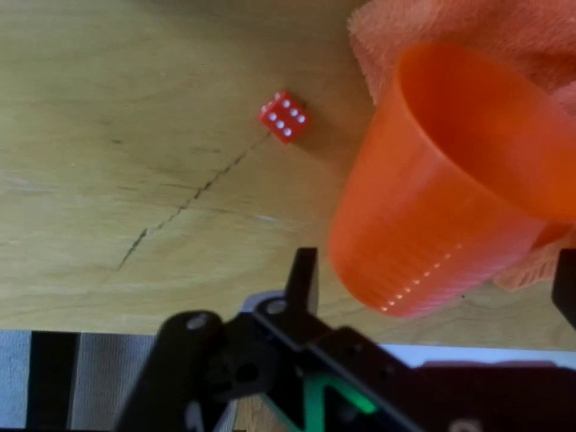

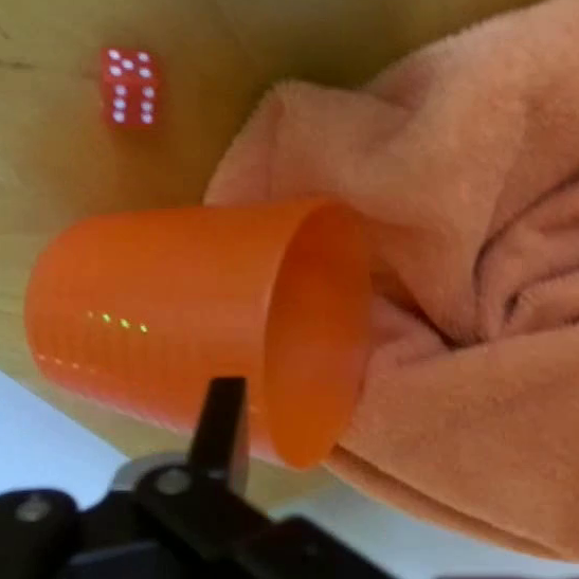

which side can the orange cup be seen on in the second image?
left
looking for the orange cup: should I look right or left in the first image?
right
